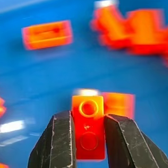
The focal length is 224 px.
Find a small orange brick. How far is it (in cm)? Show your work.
Pixel: (87, 127)
Opposite edges: (87, 95), (89, 160)
Span in the image = √((89 − 87)² + (160 − 95)²) = 65 px
Physical span ≈ 3.3 cm
Depth = focal length × physical span / span in the image = 224 × 3.3 / 65 = 11.4 cm
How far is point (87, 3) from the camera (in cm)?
20.0
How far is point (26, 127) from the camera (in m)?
0.176
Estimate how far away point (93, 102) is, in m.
0.115
